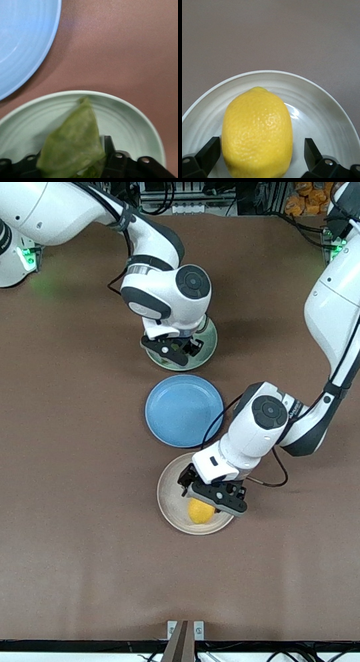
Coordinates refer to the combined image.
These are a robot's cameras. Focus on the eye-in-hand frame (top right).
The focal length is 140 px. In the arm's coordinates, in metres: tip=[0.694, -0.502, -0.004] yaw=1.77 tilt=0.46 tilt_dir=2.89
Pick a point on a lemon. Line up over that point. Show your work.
Lemon: pixel (257, 130)
Going straight down, the gripper lands at: (262, 145)
Gap right in the picture: about -0.014 m
Gap up in the picture: about 0.013 m
Picture right, in the arm's axes = (cos(yaw), sin(yaw)) = (cos(1.77), sin(1.77)) = (-0.198, 0.980)
Picture up, in the arm's axes = (-sin(yaw), cos(yaw)) = (-0.980, -0.198)
Move = gap right * picture right + gap up * picture up = -0.014 * (-0.198, 0.980) + 0.013 * (-0.980, -0.198) = (-0.010, -0.016) m
New position = tip + move = (0.694, -0.502) + (-0.010, -0.016) = (0.684, -0.518) m
Length of the move = sqrt((-0.010)^2 + (-0.016)^2) = 0.019 m
Lined up to begin with (within 0.02 m)? 0.019 < 0.02, so yes
